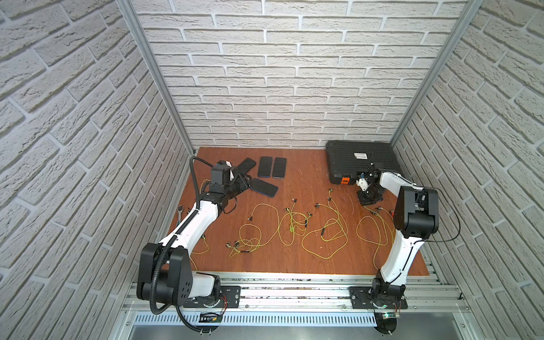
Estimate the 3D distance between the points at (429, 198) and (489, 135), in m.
0.334
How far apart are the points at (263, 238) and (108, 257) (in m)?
0.540
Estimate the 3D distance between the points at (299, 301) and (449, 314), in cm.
54.3
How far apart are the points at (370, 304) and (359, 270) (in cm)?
11.9
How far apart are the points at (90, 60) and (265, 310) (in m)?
0.965
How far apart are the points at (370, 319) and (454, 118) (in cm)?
80.8
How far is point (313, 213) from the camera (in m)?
0.976
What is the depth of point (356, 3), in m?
0.713
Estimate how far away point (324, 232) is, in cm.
92.1
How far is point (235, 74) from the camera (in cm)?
91.7
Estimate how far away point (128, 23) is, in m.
0.738
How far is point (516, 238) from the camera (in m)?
0.580
